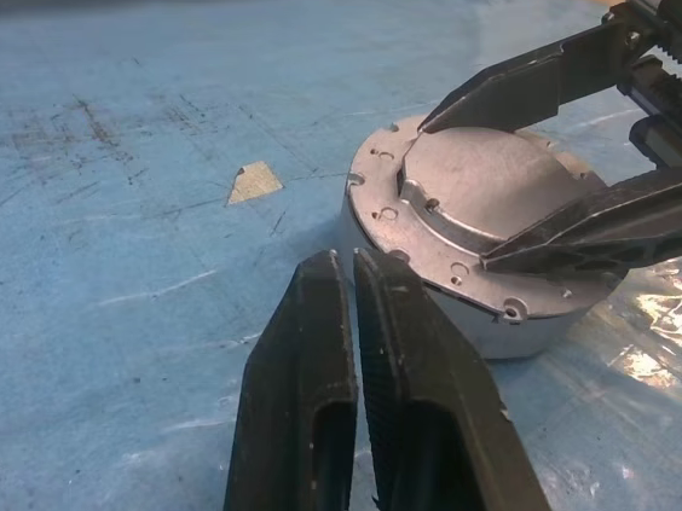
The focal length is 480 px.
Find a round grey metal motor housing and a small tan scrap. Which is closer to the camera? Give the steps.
Round grey metal motor housing: at (478, 232), depth ≈ 14.3 cm
Small tan scrap: at (256, 181), depth ≈ 22.2 cm
Depths: 14.3 < 22.2
Closer to the camera: round grey metal motor housing
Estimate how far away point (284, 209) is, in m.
0.208
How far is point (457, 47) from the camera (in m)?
0.395
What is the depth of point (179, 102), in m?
0.276
